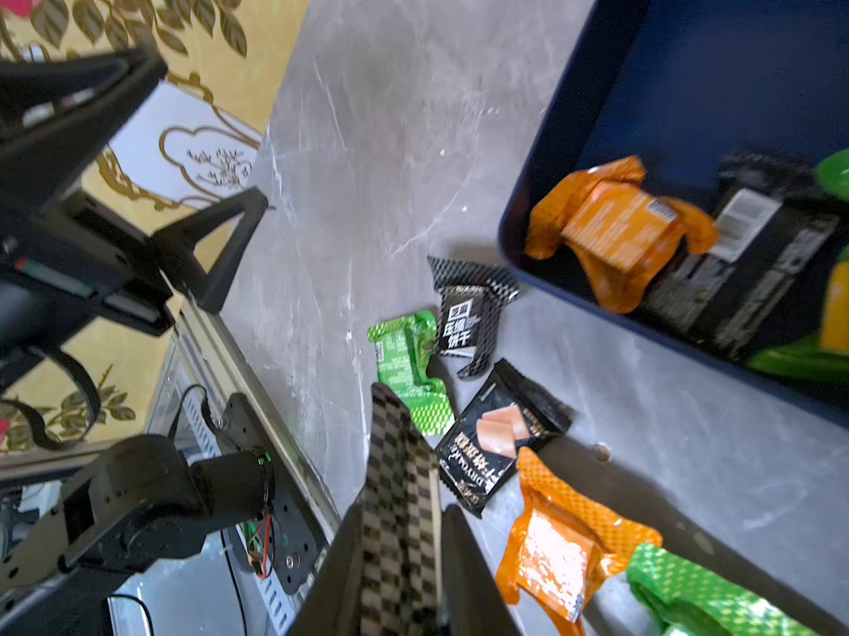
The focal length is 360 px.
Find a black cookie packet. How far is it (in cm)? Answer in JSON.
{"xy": [512, 416], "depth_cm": 21.2}
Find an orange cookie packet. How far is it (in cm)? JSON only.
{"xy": [572, 544], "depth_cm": 18.2}
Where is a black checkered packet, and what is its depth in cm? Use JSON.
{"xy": [399, 597], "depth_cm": 7.1}
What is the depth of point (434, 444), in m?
0.254
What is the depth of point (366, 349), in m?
0.309
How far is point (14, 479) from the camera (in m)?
0.492
